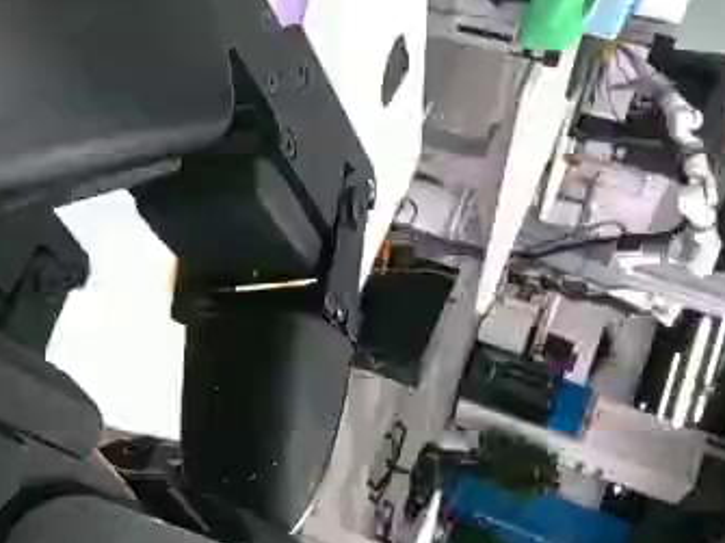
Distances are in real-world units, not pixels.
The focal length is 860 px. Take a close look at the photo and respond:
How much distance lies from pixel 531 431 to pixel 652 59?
9.945ft

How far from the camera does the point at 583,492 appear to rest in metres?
5.034

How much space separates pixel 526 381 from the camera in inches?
203.85

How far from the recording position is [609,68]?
2590mm

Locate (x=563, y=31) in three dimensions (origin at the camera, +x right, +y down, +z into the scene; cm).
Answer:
(22.1, -26.7, 102.4)

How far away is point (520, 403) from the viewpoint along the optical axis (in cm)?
515.5

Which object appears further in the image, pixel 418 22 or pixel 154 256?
pixel 418 22

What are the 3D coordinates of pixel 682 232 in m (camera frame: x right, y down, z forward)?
(0.821, -0.094, 2.356)

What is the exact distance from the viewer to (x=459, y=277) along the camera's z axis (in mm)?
2754

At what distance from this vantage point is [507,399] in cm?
517.1

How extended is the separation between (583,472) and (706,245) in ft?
9.810

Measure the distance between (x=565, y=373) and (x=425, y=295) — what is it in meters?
2.655

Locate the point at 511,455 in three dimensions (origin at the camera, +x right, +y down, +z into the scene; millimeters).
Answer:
(875, 1100, 5127)

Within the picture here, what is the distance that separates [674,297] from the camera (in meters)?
2.436

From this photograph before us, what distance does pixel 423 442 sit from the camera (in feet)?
14.934

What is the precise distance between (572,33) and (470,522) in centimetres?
443.4

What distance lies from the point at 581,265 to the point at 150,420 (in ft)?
7.055

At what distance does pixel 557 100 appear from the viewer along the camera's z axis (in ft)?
4.881

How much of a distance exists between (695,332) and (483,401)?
1.252m
